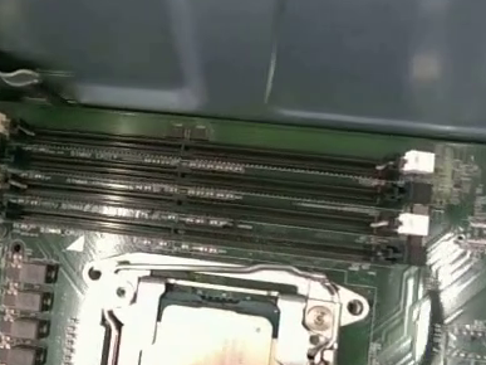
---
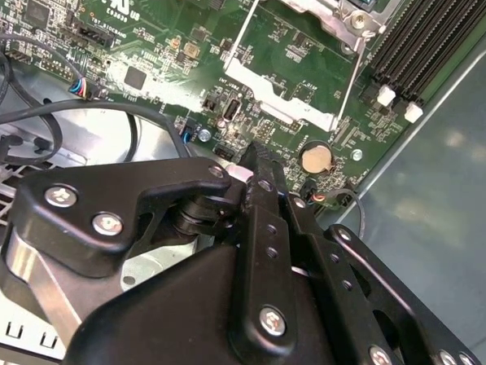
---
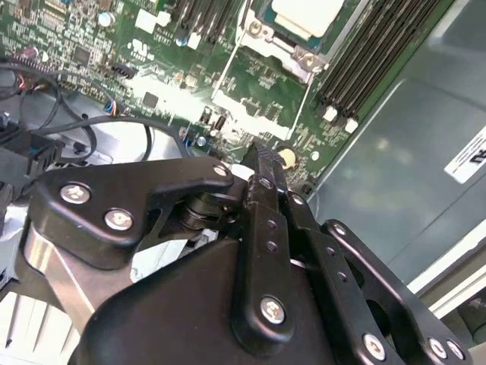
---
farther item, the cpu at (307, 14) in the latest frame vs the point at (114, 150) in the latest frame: The point at (114, 150) in the latest frame.
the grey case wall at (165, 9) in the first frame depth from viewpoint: 123 millimeters.
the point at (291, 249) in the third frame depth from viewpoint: 107 millimeters.
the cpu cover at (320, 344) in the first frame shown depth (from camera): 169 millimeters.
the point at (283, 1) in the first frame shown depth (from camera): 114 millimeters.
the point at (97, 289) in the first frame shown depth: 176 millimeters.
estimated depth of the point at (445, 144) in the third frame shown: 167 millimeters.
